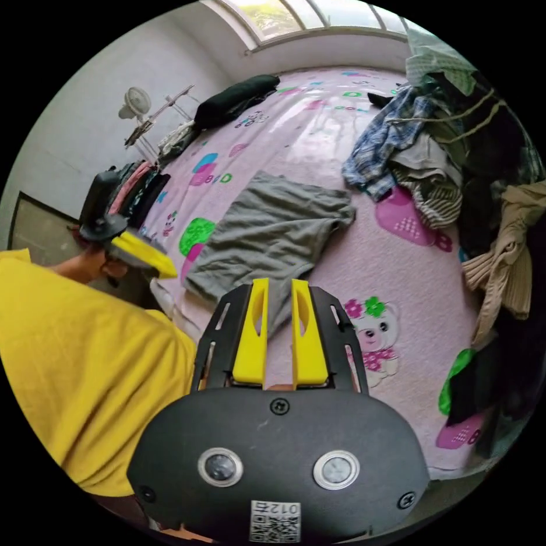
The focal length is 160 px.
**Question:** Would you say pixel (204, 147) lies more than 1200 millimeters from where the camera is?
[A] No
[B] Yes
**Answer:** A

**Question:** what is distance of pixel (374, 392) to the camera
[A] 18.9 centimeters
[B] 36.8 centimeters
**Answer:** A

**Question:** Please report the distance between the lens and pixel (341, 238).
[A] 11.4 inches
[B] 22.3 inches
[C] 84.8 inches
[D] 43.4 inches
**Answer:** A

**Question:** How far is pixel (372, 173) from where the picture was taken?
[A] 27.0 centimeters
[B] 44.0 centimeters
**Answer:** A

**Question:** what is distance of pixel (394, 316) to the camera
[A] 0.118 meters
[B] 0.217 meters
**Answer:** B

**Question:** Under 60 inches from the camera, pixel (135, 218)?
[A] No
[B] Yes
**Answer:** B

